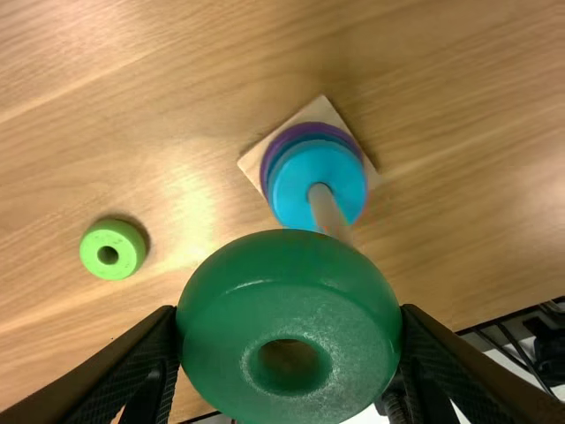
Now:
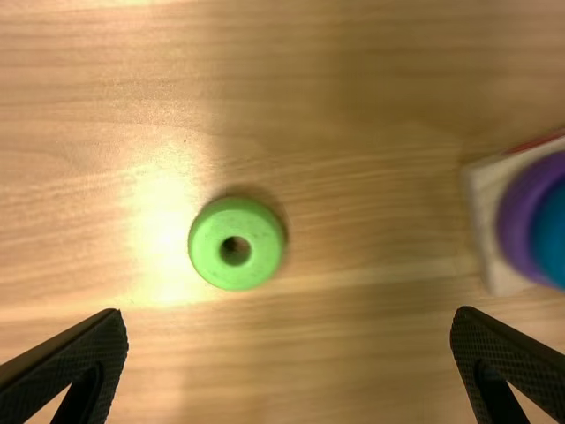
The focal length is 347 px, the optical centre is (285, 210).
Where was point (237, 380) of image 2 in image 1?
hidden
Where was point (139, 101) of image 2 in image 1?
[22, 180]
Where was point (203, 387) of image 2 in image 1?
hidden
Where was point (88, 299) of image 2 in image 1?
[47, 307]
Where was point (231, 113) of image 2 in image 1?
[78, 170]
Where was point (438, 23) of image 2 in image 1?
[180, 69]
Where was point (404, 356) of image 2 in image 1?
hidden
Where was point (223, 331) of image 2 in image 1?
[137, 307]
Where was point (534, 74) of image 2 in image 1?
[265, 77]
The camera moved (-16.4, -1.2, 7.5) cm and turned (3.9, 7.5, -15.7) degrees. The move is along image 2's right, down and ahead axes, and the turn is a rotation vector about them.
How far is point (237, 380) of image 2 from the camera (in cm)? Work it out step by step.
In image 1: hidden, so can't triangulate
Depth by eye ≈ 23.4 cm
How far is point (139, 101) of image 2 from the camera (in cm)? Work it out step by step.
In image 1: (22, 180)
Lens distortion: small
Without the rotation = (22, 180) rotated by (-3.9, -7.5, 15.7) degrees = (-36, 117)
Parallax in x = -36 - 139 = -175 px
Pixels from centre = -36 - 285 = -321 px
Depth = (focal length * move right - pixels from centre * move ahead) / parallax = (347 * (-16.4) - (-321) * 7.5) / (-175) = (-5690.8 - (-2407.5)) / (-175) = -3283.3 / (-175) = 18.8 cm
